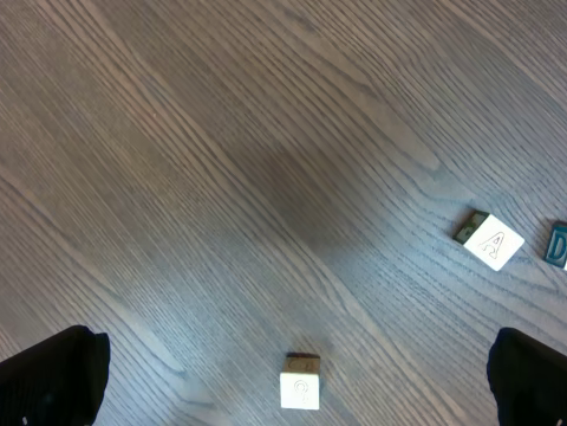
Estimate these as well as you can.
**Specify the displacement of the fingertips to the small pale cube at pixel (299, 376), resolved along the gripper's left-right, up-down and forward-back axes. A rough figure will do. Answer in a sentence.**
Getting the fingertips onto the small pale cube at pixel (299, 376) requires moving 13 millimeters to the right, 176 millimeters down and 145 millimeters forward.

